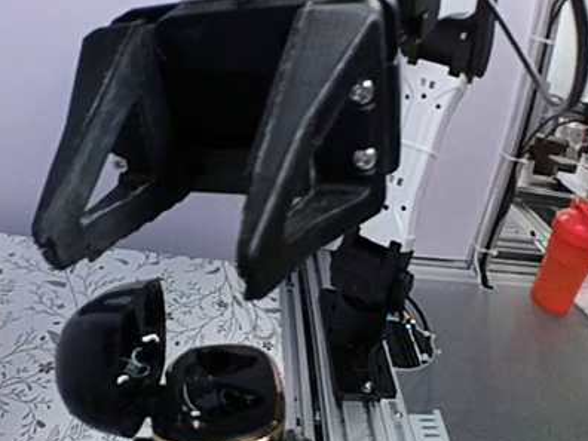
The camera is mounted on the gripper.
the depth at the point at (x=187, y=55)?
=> 0.156 meters.
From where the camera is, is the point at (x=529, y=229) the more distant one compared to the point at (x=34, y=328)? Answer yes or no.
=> Yes.
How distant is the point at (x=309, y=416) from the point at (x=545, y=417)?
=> 0.284 meters.
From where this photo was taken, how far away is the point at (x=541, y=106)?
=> 0.686 meters.
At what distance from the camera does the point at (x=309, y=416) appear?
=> 0.492 meters.
